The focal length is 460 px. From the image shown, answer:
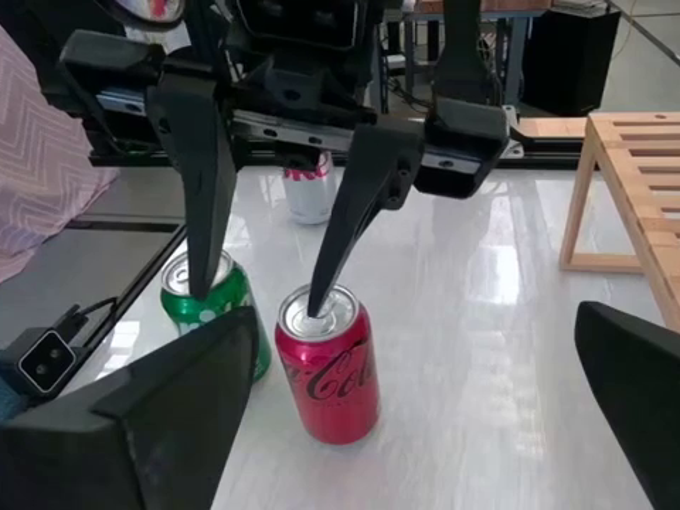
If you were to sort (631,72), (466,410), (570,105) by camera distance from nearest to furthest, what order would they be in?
1. (466,410)
2. (570,105)
3. (631,72)

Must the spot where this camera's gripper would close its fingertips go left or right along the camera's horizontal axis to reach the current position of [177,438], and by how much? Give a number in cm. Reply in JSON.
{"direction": "left", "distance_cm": 4.5}

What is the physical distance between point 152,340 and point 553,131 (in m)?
0.68

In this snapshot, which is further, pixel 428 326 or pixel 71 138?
pixel 71 138

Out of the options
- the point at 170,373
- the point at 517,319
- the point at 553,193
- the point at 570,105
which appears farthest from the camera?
the point at 570,105

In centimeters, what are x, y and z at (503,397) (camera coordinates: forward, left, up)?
(37.8, -13.9, -12.1)

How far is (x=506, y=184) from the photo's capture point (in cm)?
63.9

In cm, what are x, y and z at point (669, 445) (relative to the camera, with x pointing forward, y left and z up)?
(7.3, -5.6, -3.3)

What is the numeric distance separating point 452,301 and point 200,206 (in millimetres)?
343

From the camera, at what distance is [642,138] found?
0.35 m

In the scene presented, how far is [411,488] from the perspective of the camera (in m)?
0.33

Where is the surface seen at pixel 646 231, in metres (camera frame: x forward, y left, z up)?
(0.259, -0.184, 0.014)

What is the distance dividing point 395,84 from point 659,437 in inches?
120.78

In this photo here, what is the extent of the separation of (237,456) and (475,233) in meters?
0.37

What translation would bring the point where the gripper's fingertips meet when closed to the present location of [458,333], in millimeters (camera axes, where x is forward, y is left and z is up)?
(332, -97, -58)

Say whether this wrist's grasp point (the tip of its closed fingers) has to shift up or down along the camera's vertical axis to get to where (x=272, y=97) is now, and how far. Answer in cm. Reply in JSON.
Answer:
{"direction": "up", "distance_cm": 8.4}

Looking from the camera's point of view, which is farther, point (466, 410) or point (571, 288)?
point (571, 288)

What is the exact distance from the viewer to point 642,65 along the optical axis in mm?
3004

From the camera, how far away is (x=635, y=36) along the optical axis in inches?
139.17

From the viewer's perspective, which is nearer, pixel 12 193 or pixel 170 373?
pixel 170 373

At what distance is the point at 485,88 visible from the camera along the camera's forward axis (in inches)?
22.32

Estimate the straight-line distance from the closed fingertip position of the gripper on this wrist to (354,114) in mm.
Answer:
117

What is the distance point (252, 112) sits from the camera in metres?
0.20

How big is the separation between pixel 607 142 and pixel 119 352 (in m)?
0.49

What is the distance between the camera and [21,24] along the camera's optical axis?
650 millimetres

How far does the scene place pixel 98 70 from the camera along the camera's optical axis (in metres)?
0.18

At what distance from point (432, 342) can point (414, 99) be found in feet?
8.53
